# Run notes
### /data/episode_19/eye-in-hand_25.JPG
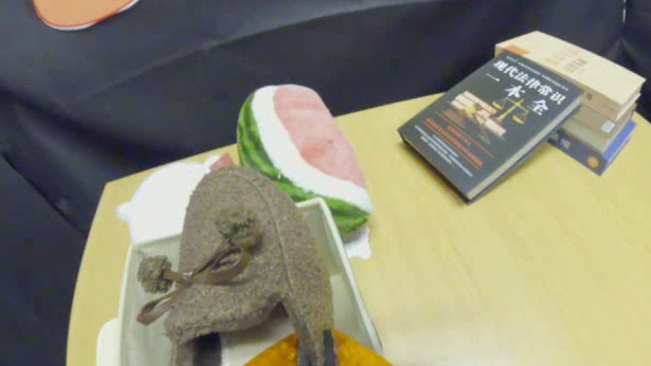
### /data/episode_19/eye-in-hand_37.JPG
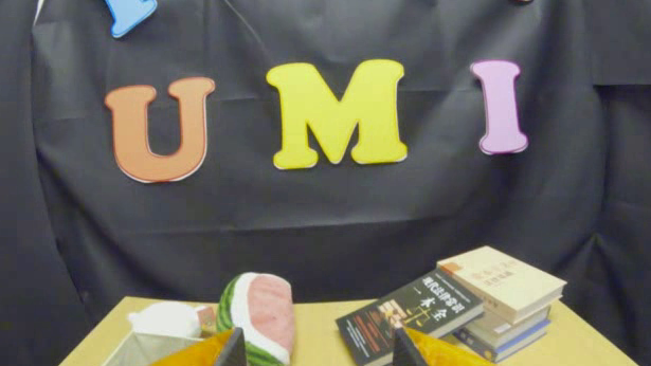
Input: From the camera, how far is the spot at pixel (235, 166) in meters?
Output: 0.894
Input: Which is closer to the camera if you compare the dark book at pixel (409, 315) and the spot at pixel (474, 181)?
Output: dark book at pixel (409, 315)
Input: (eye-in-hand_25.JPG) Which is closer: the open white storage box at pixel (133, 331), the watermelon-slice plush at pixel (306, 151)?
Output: open white storage box
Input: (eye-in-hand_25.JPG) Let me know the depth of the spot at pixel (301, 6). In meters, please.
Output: 0.596
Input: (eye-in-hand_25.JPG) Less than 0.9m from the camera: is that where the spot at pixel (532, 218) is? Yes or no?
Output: yes
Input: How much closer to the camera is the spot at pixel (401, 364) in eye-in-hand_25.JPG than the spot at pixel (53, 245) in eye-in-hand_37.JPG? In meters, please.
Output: 0.511
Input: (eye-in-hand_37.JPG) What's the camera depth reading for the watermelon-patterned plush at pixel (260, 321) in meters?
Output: 0.565
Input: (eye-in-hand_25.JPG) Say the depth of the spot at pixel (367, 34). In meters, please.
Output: 0.665
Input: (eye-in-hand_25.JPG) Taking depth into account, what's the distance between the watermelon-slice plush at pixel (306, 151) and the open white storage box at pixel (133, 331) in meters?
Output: 0.293
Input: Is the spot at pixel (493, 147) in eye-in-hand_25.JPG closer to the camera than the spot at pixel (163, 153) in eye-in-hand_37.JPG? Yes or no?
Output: yes
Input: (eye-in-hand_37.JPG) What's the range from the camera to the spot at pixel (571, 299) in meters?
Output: 0.959
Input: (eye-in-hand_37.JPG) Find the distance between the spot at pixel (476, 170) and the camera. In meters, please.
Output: 0.900
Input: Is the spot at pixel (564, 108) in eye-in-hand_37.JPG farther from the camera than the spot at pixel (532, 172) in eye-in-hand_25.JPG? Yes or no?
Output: yes
